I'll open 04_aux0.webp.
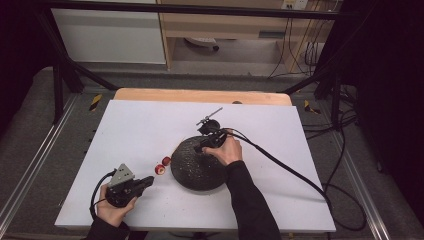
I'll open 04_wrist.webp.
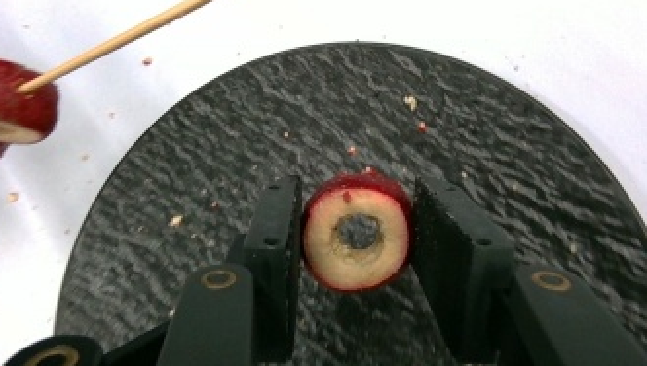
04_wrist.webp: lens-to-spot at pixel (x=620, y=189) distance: 13.6 cm
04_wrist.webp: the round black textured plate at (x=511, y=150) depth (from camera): 15.0 cm
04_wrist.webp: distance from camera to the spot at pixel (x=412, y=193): 15.6 cm
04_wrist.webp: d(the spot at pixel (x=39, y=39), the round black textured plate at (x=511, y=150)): 24.3 cm
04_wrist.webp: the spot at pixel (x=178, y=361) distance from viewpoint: 5.1 cm
